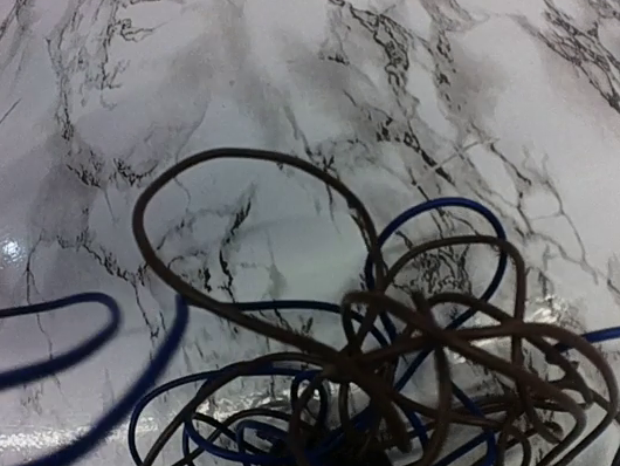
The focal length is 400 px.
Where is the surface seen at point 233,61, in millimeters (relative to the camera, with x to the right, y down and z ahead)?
(-29, -64, 141)

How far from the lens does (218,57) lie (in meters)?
0.143

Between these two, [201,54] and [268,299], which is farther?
[201,54]

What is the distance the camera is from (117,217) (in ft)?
0.431

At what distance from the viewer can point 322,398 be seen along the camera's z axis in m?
0.093

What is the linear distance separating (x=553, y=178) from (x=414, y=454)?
0.087 metres

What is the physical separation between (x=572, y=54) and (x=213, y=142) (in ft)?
0.430

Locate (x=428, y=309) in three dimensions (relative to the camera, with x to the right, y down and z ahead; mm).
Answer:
(30, 19, 98)

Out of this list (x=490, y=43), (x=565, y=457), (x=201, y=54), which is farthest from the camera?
(x=201, y=54)

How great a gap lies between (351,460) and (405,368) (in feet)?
0.091

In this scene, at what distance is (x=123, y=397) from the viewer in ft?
0.366

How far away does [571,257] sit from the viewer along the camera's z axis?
0.096 m

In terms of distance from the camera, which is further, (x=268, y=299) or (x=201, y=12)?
(x=201, y=12)

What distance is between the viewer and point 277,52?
5.42 inches

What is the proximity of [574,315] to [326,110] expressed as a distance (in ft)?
0.315

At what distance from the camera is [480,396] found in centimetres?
9.1

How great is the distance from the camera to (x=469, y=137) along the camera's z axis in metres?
0.112

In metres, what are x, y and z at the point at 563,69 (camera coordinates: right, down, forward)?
(0.087, -0.057, 0.113)

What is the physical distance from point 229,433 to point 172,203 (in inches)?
2.91

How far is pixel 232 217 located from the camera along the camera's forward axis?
121mm

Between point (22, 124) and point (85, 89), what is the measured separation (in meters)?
0.045

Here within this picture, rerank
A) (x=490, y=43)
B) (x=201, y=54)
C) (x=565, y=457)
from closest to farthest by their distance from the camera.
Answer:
(x=565, y=457), (x=490, y=43), (x=201, y=54)

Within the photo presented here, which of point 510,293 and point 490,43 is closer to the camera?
point 510,293
